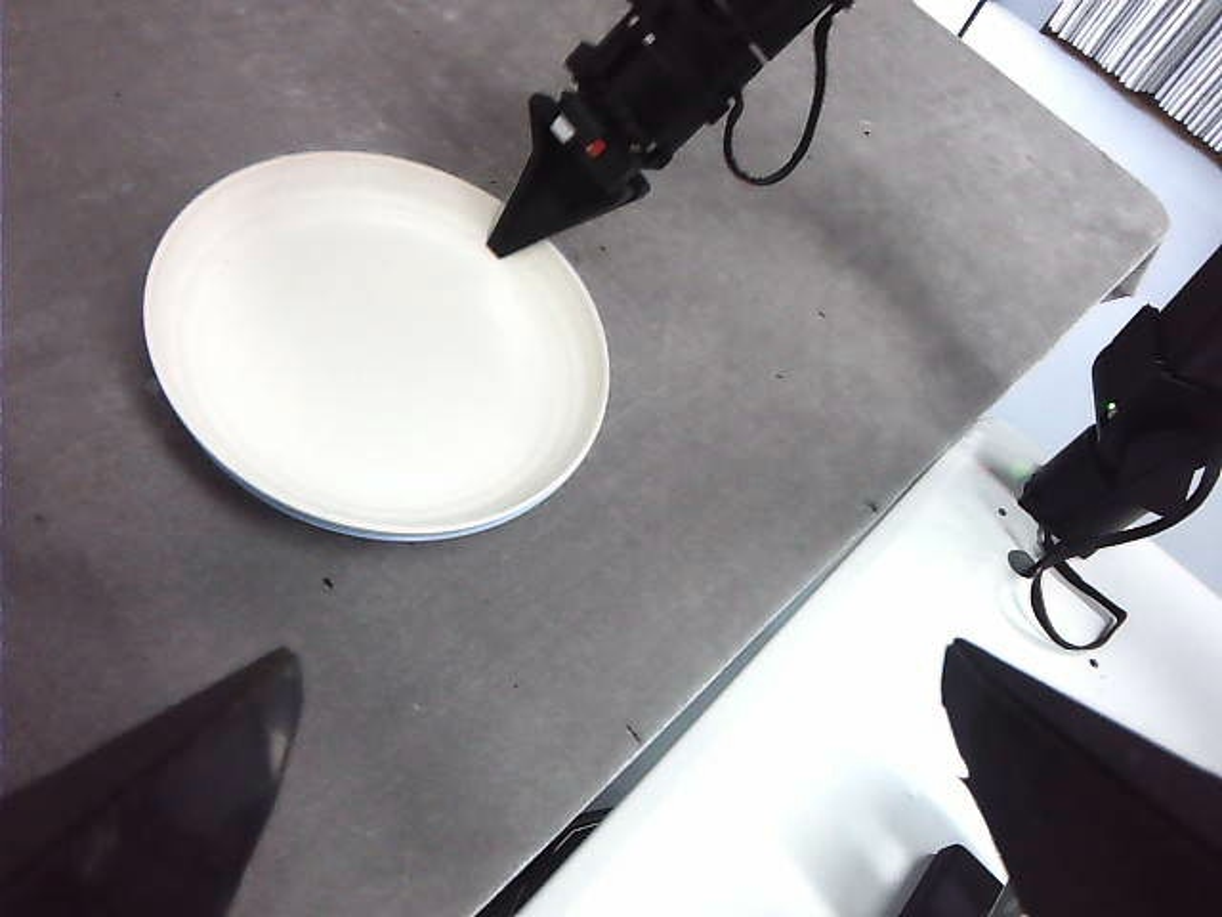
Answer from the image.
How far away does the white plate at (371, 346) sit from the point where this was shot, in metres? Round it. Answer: 0.45
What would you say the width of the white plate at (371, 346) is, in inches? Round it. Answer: 9
